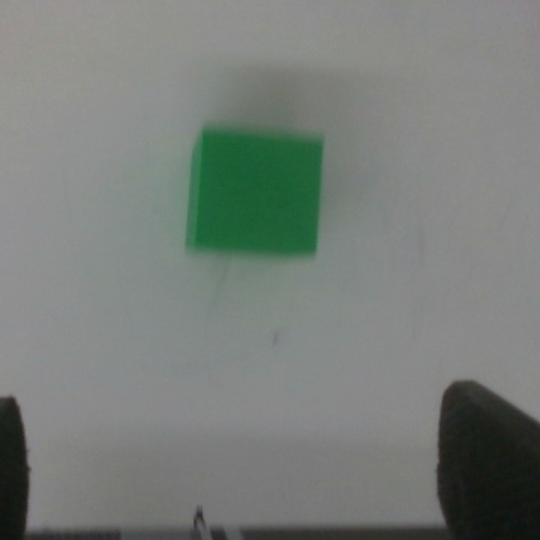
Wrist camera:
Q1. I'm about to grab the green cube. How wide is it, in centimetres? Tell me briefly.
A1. It's about 5.2 cm across.

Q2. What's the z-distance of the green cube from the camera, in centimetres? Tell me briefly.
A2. Approximately 26.7 cm.

